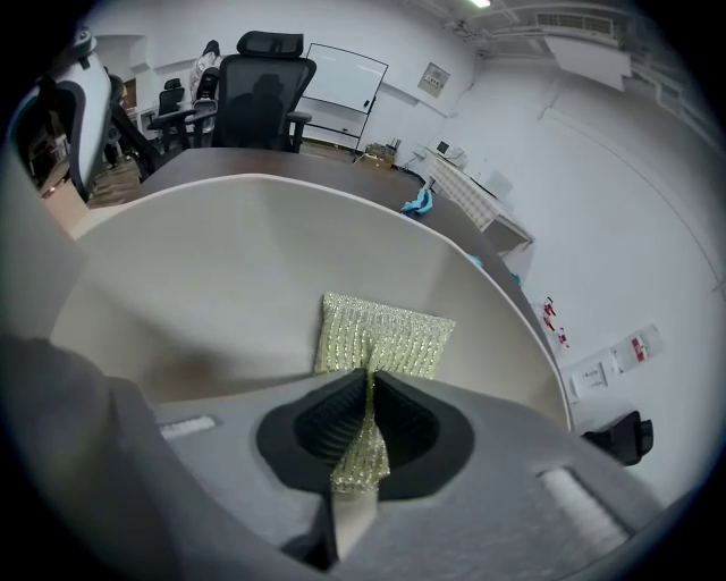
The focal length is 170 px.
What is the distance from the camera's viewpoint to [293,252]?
0.107 meters

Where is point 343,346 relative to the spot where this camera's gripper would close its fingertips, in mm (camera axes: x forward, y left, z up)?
(12, 9, 10)

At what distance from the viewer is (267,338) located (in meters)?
0.115

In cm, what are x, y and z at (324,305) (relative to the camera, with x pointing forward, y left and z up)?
(12.5, 3.0, -1.4)

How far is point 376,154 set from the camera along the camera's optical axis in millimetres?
2943

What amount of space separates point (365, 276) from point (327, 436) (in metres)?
0.102

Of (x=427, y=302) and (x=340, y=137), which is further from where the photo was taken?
(x=340, y=137)

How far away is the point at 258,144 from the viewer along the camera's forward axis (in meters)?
0.735

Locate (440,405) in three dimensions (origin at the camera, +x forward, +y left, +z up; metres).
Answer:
(0.061, -0.031, -0.050)

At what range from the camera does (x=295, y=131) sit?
0.573 m

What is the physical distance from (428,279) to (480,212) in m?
1.494

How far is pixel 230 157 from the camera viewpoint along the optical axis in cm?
25.3

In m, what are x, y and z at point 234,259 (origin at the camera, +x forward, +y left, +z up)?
(0.092, 0.082, 0.017)

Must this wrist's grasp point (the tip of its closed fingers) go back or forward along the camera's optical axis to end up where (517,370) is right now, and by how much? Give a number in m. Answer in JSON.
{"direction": "back", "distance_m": 0.020}

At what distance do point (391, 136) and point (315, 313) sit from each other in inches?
160.11

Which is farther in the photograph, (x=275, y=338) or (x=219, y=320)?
(x=275, y=338)

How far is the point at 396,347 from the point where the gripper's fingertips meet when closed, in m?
0.033

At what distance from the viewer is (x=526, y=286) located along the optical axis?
159.2 centimetres

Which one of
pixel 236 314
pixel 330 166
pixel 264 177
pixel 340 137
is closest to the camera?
pixel 264 177

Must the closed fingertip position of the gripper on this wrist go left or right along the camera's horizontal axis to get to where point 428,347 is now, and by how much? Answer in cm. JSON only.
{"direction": "right", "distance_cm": 5.4}

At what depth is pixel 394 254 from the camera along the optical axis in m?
0.113

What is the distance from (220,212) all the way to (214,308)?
63 mm

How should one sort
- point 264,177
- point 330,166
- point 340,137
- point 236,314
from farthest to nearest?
point 340,137, point 330,166, point 236,314, point 264,177

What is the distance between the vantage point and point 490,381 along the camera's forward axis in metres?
0.110

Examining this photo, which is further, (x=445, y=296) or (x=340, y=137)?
(x=340, y=137)

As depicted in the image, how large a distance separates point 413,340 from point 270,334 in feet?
0.347

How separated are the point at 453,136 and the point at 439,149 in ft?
2.226
